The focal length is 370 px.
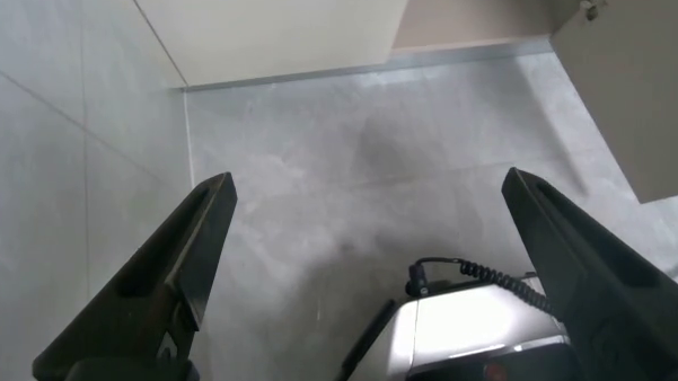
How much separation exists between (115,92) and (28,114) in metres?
0.19

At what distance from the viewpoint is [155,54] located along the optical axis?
2.097 feet

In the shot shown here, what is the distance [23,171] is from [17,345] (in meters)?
0.13

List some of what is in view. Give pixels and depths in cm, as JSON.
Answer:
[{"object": "grey tiled floor", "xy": [357, 127], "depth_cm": 83.0}]

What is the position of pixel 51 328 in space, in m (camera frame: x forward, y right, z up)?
(0.298, -0.236, -0.114)

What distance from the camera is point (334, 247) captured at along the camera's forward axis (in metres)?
0.76

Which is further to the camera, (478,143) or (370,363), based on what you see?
(478,143)

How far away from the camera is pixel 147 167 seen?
0.54 metres

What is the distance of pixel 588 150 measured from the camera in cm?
87.2

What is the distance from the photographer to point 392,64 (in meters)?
0.86

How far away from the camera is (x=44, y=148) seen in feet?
1.05

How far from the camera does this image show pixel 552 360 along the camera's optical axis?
0.49m

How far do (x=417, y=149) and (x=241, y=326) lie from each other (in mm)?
528

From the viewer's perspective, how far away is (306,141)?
2.666 ft

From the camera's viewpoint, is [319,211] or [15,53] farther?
[319,211]

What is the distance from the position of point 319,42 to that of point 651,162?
658 millimetres

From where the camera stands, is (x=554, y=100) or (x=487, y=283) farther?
(x=554, y=100)

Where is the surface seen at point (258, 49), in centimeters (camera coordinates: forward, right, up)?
(68.0, -14.7, 25.9)
